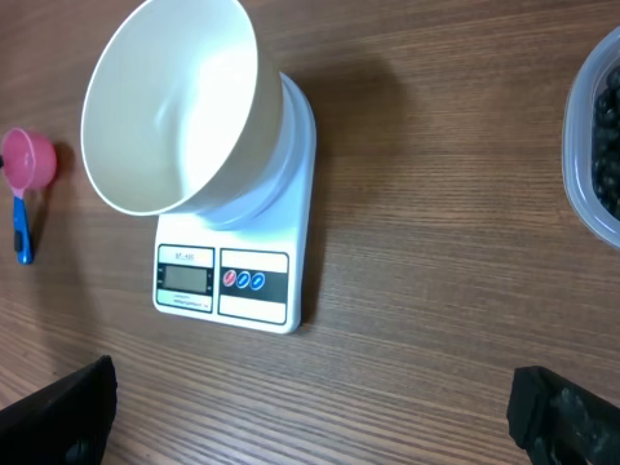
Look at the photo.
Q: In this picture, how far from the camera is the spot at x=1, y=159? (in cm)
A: 49.1cm.
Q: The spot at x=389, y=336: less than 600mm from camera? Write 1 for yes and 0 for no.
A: 1
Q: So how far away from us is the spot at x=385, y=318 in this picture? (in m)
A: 0.298m.
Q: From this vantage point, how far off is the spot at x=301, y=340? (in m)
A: 0.328m.
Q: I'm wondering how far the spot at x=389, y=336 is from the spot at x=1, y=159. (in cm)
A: 48.5cm.
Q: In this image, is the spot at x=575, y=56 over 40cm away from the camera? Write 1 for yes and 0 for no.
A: 0
